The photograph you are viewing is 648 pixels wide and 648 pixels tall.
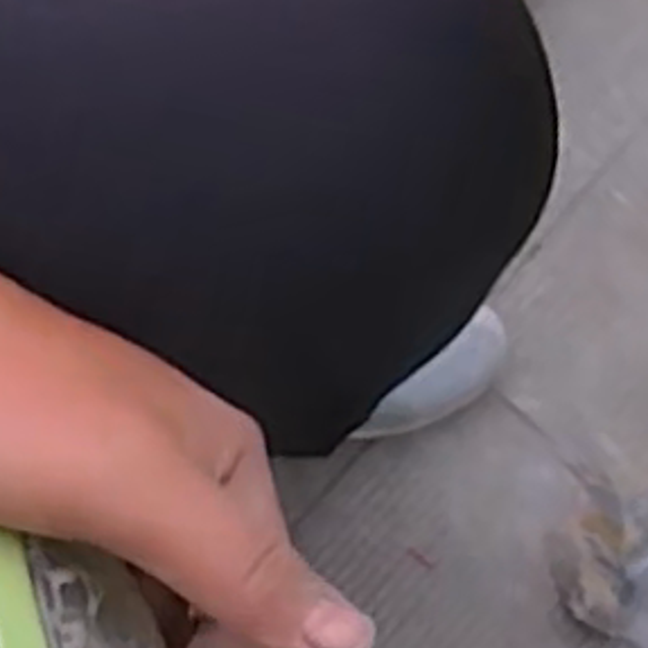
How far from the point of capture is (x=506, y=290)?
81.5 centimetres

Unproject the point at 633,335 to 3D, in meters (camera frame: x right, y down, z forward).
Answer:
(0.187, 0.007, 0.810)

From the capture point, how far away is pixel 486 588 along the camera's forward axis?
2.500ft

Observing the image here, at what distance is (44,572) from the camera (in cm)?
28.0

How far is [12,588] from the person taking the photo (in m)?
0.274

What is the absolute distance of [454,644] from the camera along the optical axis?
75.2 centimetres

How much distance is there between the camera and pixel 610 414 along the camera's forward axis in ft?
2.603

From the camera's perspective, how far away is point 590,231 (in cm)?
83.1

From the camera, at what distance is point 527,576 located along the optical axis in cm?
76.5

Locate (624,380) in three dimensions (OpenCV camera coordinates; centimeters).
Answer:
(18.0, 3.4, 80.0)

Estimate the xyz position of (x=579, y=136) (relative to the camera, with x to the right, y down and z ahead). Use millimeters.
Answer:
(158, -115, 844)

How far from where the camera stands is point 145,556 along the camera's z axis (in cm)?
26.8
